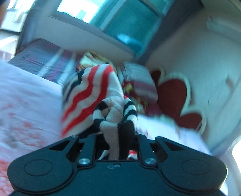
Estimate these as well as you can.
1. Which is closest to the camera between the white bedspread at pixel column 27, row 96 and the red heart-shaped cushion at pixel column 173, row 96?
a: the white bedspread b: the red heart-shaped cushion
a
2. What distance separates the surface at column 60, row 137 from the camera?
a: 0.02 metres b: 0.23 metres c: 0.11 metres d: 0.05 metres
b
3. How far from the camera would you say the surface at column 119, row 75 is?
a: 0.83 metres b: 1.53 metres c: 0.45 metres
b
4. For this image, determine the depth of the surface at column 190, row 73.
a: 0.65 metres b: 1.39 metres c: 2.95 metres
b
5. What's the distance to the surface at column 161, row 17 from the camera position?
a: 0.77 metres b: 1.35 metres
b
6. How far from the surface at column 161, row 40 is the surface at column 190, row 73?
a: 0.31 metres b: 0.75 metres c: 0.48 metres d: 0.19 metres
b
